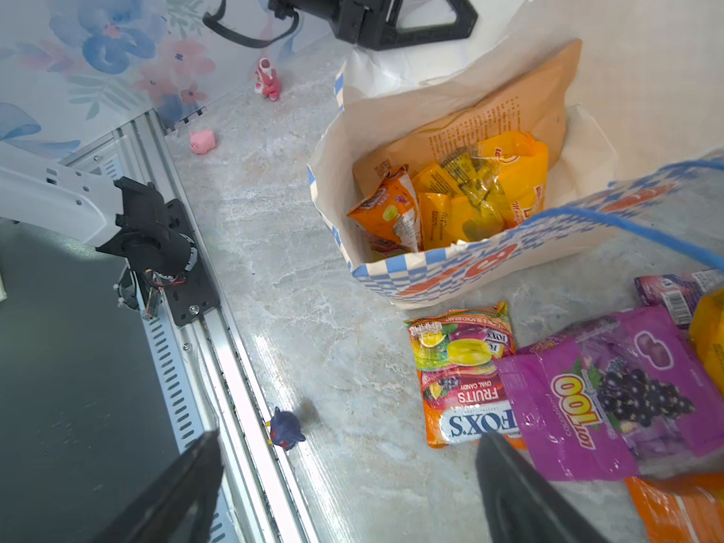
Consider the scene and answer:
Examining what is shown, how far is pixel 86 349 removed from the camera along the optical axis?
0.476 metres

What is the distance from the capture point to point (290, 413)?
0.398 m

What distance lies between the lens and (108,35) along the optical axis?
48.2cm

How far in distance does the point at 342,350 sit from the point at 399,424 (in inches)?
4.42

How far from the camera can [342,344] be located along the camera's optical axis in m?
0.441

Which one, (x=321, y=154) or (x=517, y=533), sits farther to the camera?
(x=321, y=154)

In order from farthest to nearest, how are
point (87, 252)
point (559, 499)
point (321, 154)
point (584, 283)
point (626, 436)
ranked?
point (87, 252) → point (584, 283) → point (626, 436) → point (321, 154) → point (559, 499)

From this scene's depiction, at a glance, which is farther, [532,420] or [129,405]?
[129,405]

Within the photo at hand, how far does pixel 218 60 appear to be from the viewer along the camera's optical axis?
0.592 m

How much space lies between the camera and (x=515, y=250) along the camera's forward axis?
25.9 cm

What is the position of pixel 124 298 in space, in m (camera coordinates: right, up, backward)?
(-0.370, -0.039, -0.488)

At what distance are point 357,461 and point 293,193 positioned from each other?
37.2cm

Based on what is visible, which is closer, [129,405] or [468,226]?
[468,226]

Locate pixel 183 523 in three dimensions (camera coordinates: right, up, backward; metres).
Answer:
(-0.040, -0.052, -0.071)

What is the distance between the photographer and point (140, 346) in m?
0.469

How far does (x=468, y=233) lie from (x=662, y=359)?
223 mm

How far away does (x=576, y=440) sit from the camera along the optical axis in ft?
1.122

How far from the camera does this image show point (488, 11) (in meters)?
0.242

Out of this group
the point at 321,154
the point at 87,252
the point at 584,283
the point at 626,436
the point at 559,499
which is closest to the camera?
the point at 559,499

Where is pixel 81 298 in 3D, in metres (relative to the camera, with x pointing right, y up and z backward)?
(-0.452, -0.039, -0.502)

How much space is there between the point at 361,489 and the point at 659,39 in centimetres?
50.6

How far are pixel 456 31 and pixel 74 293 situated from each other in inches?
24.90

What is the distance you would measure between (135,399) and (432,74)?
0.527 meters
